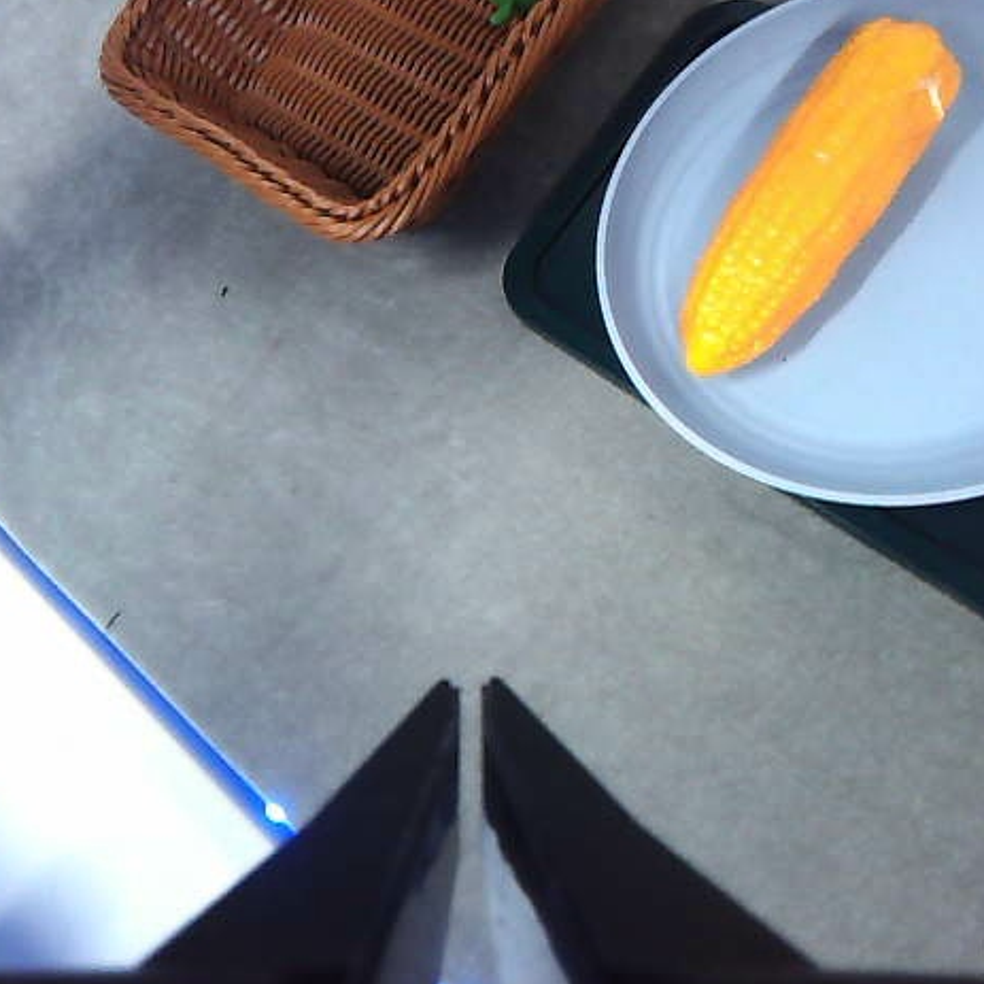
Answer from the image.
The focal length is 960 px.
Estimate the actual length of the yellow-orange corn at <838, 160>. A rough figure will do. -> ~5 in.
